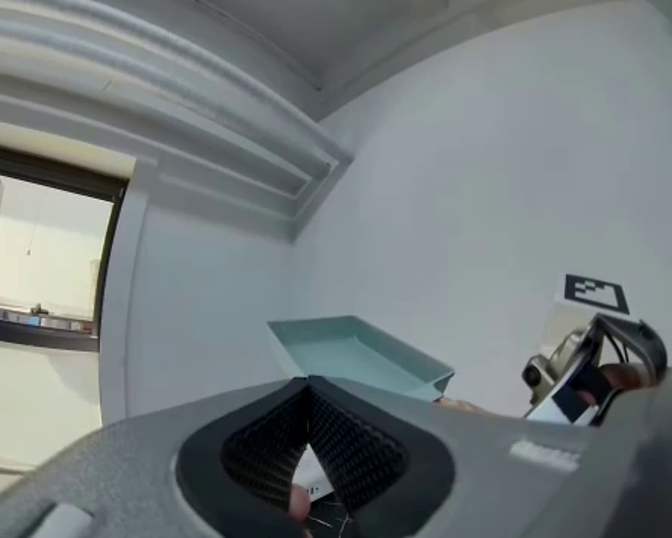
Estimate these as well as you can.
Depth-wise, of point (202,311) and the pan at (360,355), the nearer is the pan at (360,355).
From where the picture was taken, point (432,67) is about nine hundred ninety-three millimetres away.
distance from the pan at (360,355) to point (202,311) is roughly nine hundred ninety-three millimetres
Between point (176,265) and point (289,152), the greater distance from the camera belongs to point (289,152).
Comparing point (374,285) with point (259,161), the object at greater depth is point (259,161).
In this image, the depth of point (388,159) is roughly one thousand one hundred seventeen millimetres.
